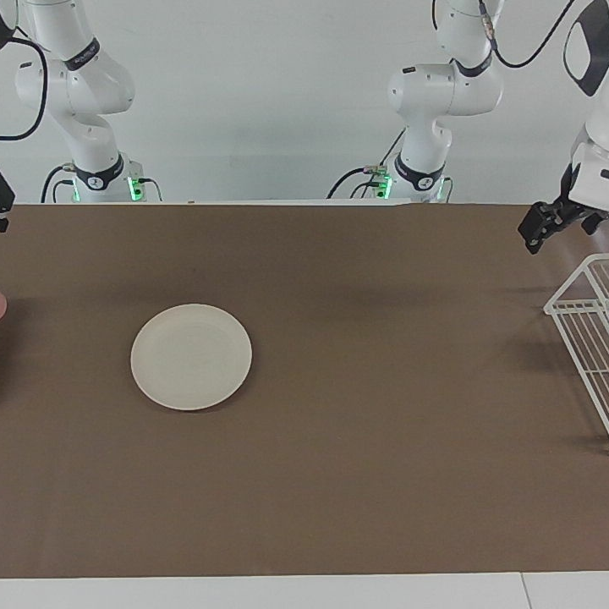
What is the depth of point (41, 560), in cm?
79.1
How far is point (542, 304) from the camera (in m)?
1.08
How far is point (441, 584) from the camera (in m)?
0.78
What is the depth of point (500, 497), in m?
0.85
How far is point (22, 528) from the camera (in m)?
0.82
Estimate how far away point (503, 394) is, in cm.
96.5
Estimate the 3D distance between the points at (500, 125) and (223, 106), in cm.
98.0
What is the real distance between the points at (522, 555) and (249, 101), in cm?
147.0
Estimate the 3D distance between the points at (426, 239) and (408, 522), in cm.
62.6
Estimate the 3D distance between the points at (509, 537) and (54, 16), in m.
1.21
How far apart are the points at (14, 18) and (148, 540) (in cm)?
73.1
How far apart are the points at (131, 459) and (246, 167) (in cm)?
132.7
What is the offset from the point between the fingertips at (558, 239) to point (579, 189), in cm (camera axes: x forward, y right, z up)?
-18.6, -8.3, 3.4
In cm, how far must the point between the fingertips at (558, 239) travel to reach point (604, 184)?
20.7
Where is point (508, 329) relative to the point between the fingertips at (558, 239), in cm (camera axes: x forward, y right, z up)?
27.7, 5.8, -14.6
